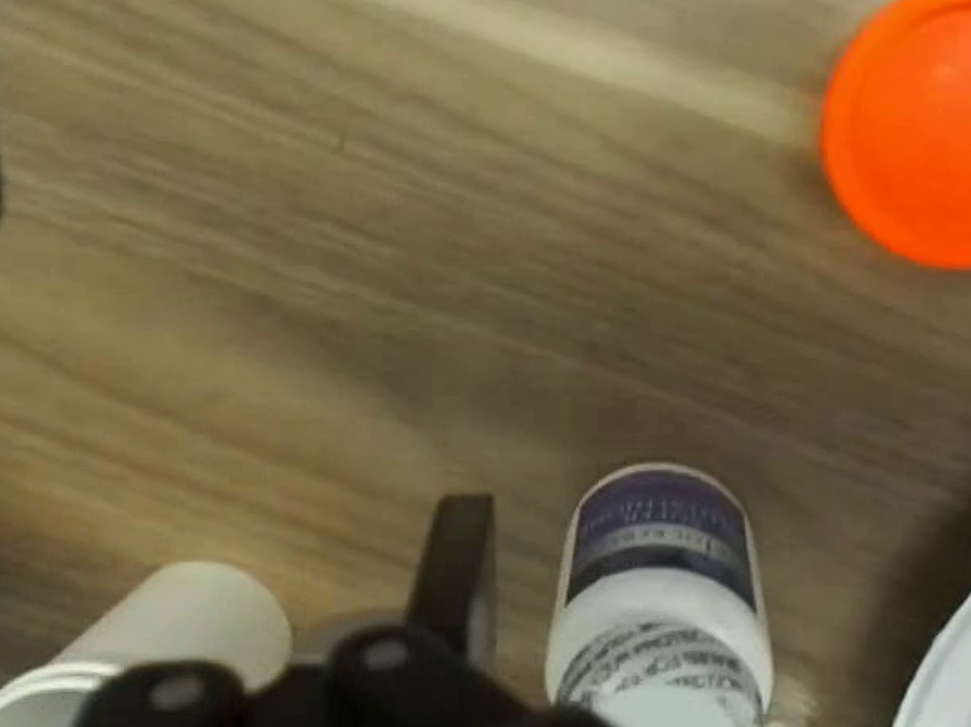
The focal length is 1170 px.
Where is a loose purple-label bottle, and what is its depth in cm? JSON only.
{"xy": [662, 592], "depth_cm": 22.6}
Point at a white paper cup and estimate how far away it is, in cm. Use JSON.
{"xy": [164, 633], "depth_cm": 26.6}
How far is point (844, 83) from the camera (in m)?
0.201
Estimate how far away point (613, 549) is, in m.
0.245
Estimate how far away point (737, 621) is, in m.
0.227
